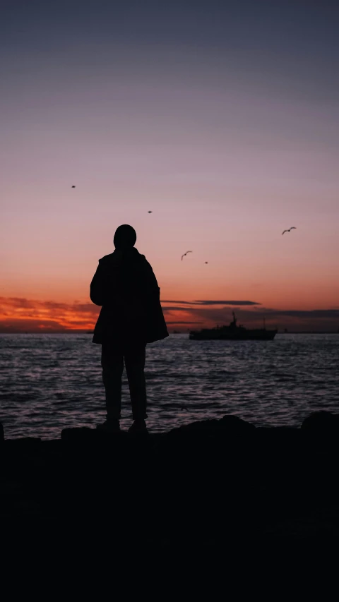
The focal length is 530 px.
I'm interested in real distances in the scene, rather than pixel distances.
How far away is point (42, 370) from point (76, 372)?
3.74 meters

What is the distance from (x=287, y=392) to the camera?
84.2ft

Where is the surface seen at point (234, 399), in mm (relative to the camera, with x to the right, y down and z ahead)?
(2760, 4193, 22828)

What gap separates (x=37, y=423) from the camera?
52.5ft

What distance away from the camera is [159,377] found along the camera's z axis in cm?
3638

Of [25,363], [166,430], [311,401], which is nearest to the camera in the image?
[166,430]

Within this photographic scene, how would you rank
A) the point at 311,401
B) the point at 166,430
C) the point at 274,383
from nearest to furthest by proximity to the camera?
the point at 166,430 < the point at 311,401 < the point at 274,383

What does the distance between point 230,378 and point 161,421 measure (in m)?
19.4

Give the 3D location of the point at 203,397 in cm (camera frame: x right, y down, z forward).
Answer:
(150, 423, 2336)

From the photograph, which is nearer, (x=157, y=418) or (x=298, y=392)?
(x=157, y=418)

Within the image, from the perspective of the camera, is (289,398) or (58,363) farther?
(58,363)

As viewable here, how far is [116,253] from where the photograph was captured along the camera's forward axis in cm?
619

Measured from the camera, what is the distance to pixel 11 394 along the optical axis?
25016 mm

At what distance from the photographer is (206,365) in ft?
173

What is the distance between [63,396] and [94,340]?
18.5m

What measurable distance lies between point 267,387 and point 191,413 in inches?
453

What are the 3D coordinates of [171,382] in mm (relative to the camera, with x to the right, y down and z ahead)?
(105, 4837, 31828)

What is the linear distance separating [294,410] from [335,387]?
431 inches

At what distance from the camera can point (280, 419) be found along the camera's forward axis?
1702cm

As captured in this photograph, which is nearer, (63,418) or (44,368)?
(63,418)

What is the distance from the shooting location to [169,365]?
5275 centimetres

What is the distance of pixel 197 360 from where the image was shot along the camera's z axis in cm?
6181

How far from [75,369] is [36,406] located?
25.1m
